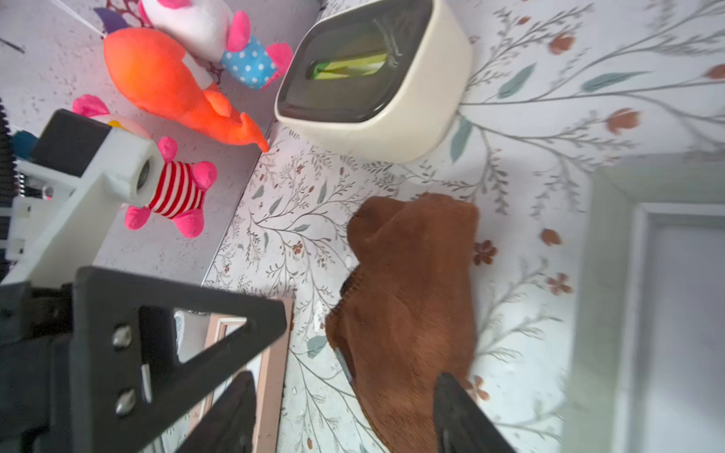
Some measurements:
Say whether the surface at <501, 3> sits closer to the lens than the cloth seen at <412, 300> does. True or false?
false

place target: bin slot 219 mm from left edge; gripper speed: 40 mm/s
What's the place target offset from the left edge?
219 mm

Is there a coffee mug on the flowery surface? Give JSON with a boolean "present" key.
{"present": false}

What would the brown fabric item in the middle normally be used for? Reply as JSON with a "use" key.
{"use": "wiping or cleaning surfaces"}

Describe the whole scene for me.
A crumpled brown cloth lies on a white surface printed with leaves and flowers, with black gripper parts reaching in from the left and bottom. A cream container with a dark see-through top sits above the cloth, and part of a pale tray or bin shows on the right. Colorful plush toys are in the upper left, including an orange one and one with red and white stripes.

